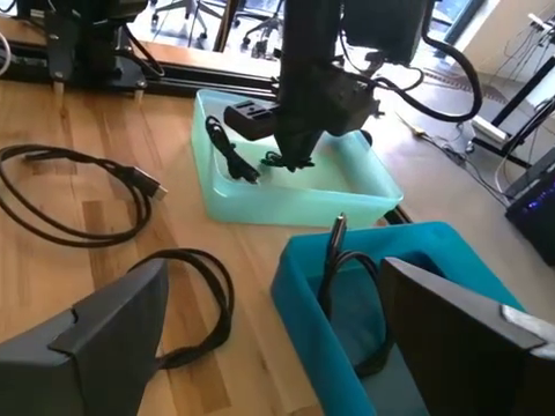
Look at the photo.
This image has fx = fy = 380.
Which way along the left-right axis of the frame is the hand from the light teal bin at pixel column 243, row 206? right
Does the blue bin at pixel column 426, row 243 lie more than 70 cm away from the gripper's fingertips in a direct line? no
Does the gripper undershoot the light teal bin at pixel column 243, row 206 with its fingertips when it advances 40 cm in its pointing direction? no
